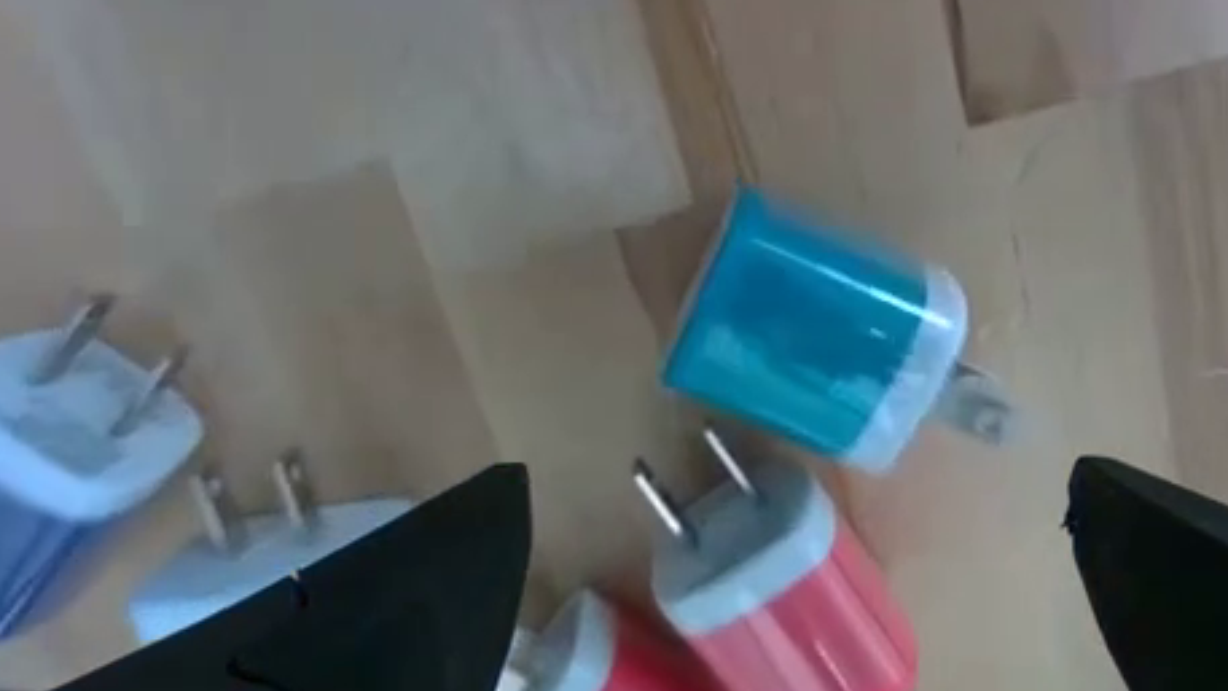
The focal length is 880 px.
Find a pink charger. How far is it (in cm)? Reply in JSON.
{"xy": [783, 592], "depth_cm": 12.9}
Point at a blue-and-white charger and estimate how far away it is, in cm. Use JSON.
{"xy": [17, 474], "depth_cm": 12.3}
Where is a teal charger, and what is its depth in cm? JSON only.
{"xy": [810, 367], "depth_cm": 12.0}
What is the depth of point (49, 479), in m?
0.124
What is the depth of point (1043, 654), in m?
0.169
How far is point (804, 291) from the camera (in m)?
0.117
